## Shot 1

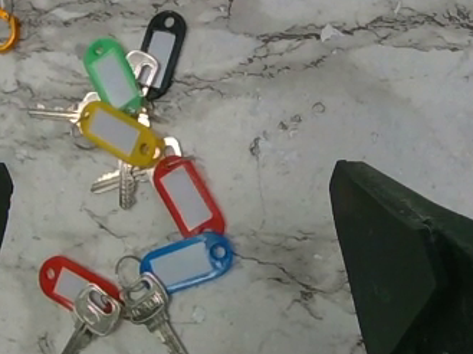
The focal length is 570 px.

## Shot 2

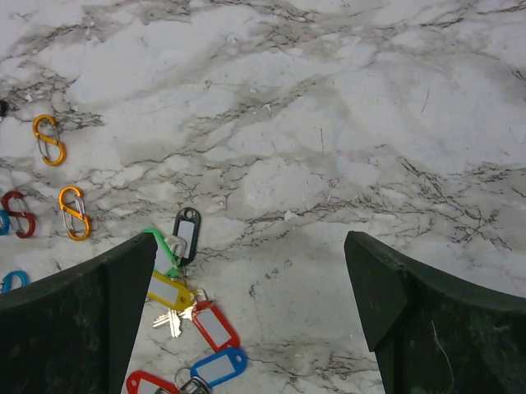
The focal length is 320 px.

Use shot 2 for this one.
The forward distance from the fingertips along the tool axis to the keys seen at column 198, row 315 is 11 millimeters.
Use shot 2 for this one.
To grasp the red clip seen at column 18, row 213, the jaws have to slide left.
